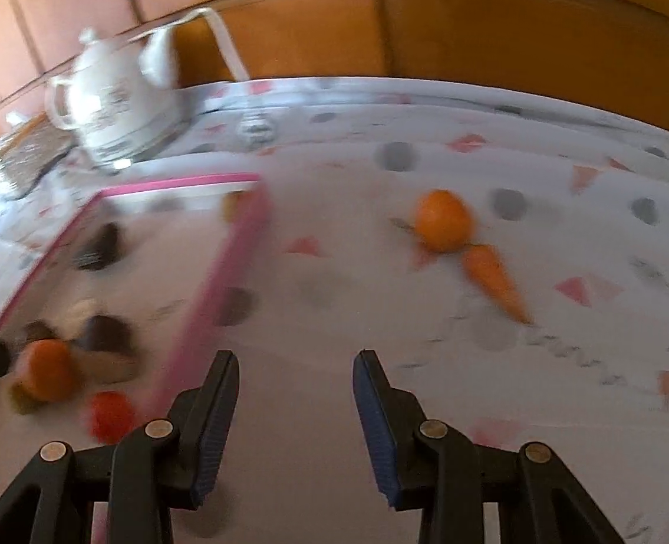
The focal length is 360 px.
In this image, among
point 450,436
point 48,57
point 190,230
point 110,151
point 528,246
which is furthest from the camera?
point 48,57

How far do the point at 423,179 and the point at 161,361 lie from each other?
0.754 feet

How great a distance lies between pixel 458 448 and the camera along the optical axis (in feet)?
0.251

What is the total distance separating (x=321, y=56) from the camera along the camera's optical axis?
0.397 m

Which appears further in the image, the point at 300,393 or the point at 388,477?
the point at 300,393

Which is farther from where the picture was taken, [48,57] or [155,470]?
[48,57]

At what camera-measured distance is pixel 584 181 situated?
9.33 inches

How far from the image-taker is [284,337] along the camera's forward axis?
19.6 cm

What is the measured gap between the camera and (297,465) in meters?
0.147

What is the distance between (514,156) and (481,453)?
0.249 m

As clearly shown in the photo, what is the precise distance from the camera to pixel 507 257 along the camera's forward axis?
0.722 ft

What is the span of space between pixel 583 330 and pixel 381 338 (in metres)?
0.124

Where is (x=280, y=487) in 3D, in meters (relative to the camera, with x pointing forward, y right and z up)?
(0.140, -0.021, -0.096)

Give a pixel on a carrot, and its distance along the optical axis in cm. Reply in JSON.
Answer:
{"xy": [495, 285], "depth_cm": 19.7}

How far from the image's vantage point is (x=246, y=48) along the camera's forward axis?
0.412 m

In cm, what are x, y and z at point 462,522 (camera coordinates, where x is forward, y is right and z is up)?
(5.3, 2.5, -4.6)

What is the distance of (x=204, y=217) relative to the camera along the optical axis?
0.904ft

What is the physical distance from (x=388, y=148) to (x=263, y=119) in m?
0.142
